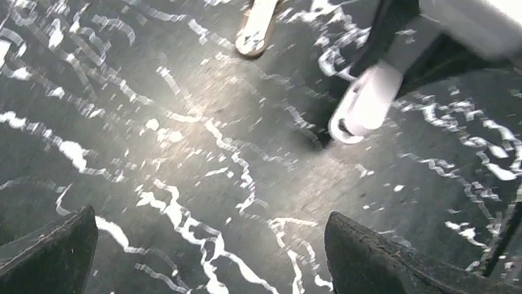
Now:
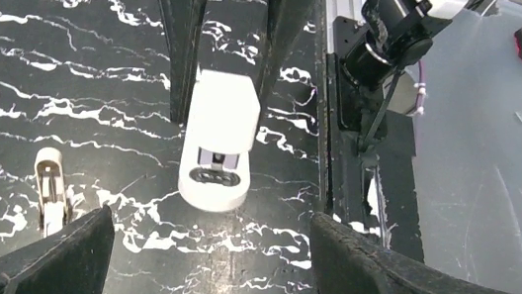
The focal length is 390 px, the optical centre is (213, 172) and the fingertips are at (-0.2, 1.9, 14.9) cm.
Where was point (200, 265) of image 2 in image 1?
[389, 118]
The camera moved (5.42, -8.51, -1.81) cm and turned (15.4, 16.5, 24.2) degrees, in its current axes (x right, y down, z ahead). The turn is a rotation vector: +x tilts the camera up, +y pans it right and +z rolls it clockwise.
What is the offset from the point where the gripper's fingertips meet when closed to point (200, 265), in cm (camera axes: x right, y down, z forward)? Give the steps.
Match in image 1: (389, 118)
Lens distortion: small
With the camera's turn undone = (389, 118) rotated by (-15.4, -16.5, -24.2) degrees = (254, 182)
Parallax in y = 182 − 265 = -83 px
Pixels from centre = 182 − 172 = 10 px
Depth = (focal length × move down − pixels from centre × move ahead) / parallax = (390 × (-8.51) − 10 × (-1.81)) / (-83) = (-3318.9 − (-18.1)) / (-83) = -3300.8 / (-83) = 39.8 cm
Right of the camera = (x − centre x) × depth / focal length = (200 − 213) × 39.8 / 390 = -1.3 cm
Down from the camera = (y − centre y) × depth / focal length = (265 − 172) × 39.8 / 390 = 9.5 cm
Offset = (right, down, depth) − fingertips = (-1.3, 9.5, 39.8) − (-0.2, 1.9, 14.9) = (-1.1, 7.6, 24.9) cm
If I closed now, would that point be between the fingertips? no
